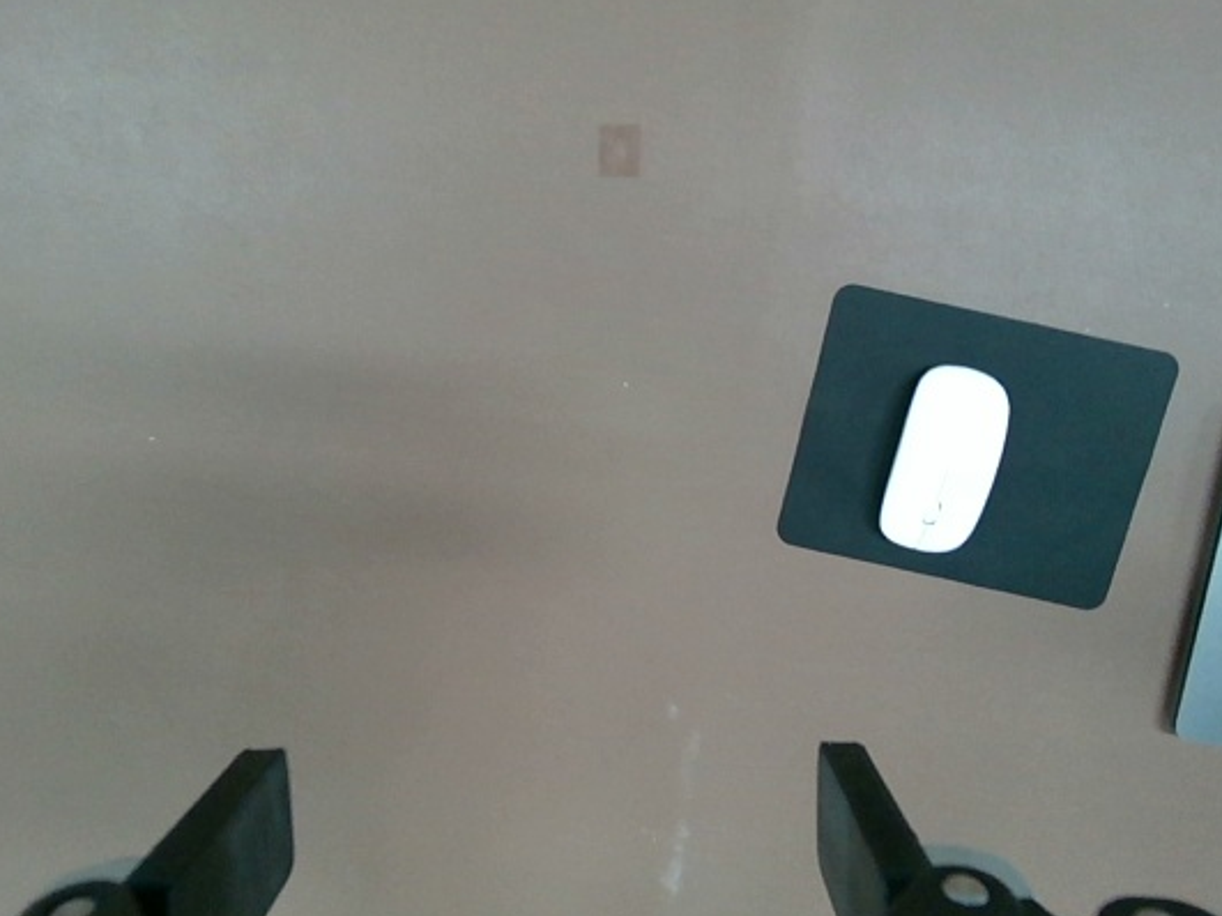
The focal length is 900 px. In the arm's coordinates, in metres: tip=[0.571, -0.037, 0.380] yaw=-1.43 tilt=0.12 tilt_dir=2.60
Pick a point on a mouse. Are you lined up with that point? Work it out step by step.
Mouse: at (944, 459)
Spot straight below the gripper: (644, 413)
Gap right in the picture ≈ 0.175 m
Gap up in the picture ≈ -0.025 m
Picture right, in the arm's axes = (cos(yaw), sin(yaw)) = (cos(-1.43), sin(-1.43)) = (0.140, -0.990)
Picture up, in the arm's axes = (-sin(yaw), cos(yaw)) = (0.990, 0.140)
Move = gap right × picture right + gap up × picture up = 0.175 × (0.140, -0.990) + (-0.025) × (0.990, 0.140) = (0.000, -0.177) m
Target = tip + move = (0.571, -0.037) + (0.000, -0.177) = (0.571, -0.214) m
Distance to move = √(0.000² + (-0.177)²) = 0.177 m
Lined up (within 0.02 m)? 0.177 ≥ 0.02, so no
